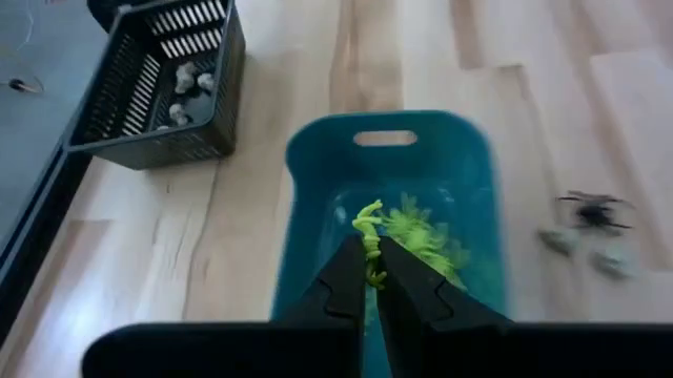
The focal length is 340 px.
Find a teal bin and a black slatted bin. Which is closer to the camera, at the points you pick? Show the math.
Teal bin: pixel (349, 173), depth ≈ 21.5 cm
Black slatted bin: pixel (166, 35), depth ≈ 31.4 cm
Depths: 21.5 < 31.4
Closer to the camera: teal bin
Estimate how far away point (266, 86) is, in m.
0.29
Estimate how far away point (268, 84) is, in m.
0.29
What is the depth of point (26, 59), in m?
2.11
